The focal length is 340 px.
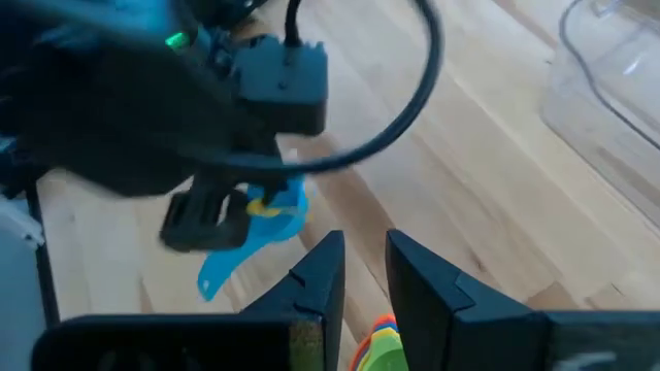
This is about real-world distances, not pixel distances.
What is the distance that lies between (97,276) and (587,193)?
1.764ft

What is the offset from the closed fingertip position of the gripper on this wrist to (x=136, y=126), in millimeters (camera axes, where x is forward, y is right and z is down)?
(1, -77, -39)

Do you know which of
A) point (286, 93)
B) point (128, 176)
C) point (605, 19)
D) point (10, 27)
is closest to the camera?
point (10, 27)

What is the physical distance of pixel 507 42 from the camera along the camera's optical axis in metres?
0.34

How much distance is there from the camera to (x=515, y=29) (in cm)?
34.0

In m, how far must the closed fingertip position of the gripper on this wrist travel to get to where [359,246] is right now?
0.22

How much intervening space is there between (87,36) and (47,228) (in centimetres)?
51.3

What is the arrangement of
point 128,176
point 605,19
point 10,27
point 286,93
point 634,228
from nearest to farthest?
point 10,27
point 128,176
point 286,93
point 634,228
point 605,19

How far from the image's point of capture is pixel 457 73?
0.35 m

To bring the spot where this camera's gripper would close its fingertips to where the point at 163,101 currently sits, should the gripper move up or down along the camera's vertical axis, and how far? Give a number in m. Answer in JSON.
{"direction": "up", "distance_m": 0.047}

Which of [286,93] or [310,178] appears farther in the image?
[310,178]

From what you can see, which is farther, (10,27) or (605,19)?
(605,19)

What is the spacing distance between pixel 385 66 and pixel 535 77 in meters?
0.15

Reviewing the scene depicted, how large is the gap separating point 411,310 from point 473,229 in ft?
0.80

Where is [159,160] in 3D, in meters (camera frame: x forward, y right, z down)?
(0.123, -0.065, -0.010)

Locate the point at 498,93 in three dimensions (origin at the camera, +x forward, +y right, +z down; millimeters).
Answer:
(327, 160, -92)

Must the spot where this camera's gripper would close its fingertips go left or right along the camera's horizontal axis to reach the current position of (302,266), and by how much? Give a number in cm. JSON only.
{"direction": "left", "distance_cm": 1.8}

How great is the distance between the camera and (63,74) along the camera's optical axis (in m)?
0.09

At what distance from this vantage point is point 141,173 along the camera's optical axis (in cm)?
12.3

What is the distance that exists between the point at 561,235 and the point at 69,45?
330 millimetres

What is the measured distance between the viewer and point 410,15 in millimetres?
384

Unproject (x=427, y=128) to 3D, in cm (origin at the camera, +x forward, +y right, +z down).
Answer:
(33.9, 9.3, -5.9)

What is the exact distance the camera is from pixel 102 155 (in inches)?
4.41

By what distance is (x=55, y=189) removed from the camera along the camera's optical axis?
0.48m

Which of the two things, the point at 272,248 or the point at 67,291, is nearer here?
the point at 272,248

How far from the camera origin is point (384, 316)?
11.79 inches
